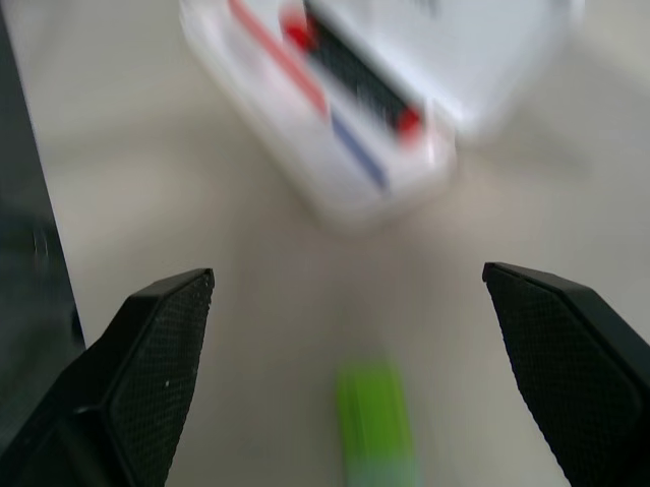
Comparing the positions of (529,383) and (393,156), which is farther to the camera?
(393,156)

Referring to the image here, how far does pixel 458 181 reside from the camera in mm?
233

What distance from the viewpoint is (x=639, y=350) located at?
0.202 ft

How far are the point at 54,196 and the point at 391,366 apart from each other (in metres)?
0.20

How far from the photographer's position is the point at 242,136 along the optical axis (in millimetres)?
246

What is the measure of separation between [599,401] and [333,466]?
0.11 meters

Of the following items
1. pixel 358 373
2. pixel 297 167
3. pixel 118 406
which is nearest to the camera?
pixel 118 406

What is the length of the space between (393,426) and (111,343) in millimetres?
124

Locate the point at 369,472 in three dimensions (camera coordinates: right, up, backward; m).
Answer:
(0.017, -0.085, -0.148)

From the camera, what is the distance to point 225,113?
0.842ft

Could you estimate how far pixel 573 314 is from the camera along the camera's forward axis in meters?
0.07

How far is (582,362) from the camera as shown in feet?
0.22

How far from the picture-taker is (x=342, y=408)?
6.26 inches

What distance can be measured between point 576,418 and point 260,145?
0.696ft

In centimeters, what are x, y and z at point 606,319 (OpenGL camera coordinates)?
(4.7, -1.3, -6.7)

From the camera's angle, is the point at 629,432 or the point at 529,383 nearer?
the point at 629,432

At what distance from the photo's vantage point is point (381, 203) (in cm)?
22.2

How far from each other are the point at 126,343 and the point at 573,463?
0.08 metres

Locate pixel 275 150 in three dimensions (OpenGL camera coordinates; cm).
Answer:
(-3.0, 5.5, -24.0)

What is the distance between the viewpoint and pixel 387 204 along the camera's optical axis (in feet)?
0.73

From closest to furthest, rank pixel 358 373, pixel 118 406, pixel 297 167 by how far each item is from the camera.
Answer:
pixel 118 406 → pixel 358 373 → pixel 297 167

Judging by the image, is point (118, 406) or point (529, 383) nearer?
point (118, 406)
